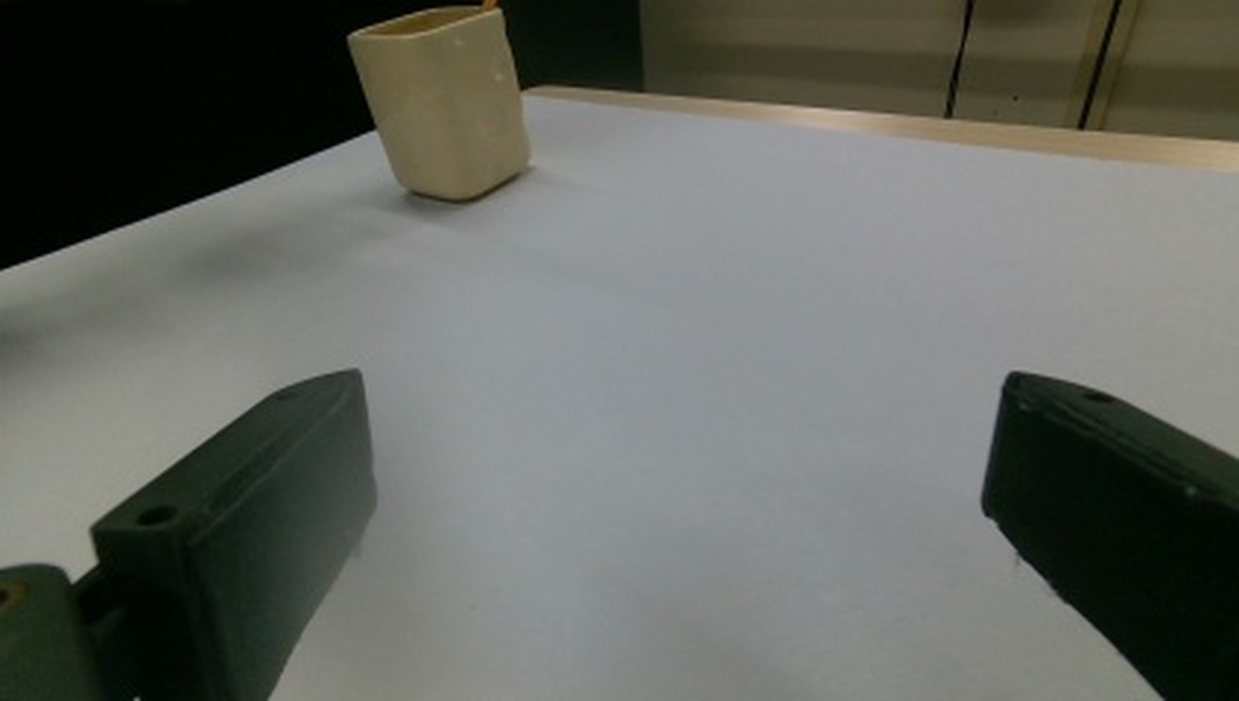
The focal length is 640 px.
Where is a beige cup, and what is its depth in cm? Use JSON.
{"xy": [442, 97], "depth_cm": 39.4}
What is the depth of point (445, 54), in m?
0.385
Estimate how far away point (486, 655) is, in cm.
17.5
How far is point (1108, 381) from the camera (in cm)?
22.0
